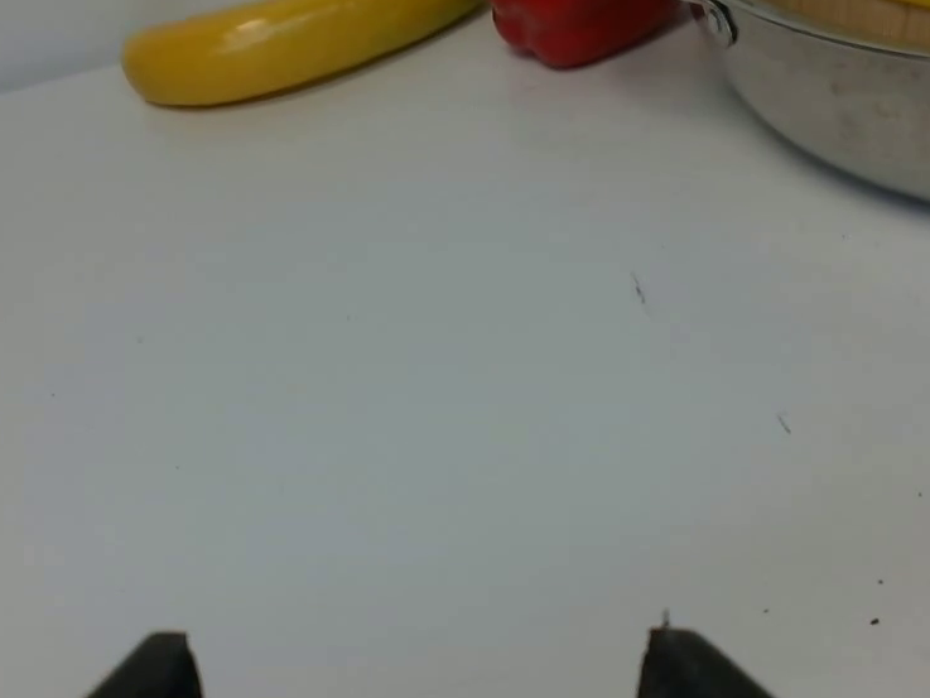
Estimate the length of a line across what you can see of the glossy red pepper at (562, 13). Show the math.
Actual size: about 7.5 cm
Endpoints: (492, 13), (675, 13)
Size in the image = 675 - 492 = 183 px
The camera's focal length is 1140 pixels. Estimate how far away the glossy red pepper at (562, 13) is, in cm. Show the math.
Depth = focal length * actual size / size in the image = 1140 * 7.5 / 183 = 46.7 cm
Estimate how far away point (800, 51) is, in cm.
33.1
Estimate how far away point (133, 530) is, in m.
0.328
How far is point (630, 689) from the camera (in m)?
0.264
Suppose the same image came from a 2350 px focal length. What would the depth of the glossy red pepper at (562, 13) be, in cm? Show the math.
Depth = focal length * actual size / size in the image = 2350 * 7.5 / 183 = 96.3 cm
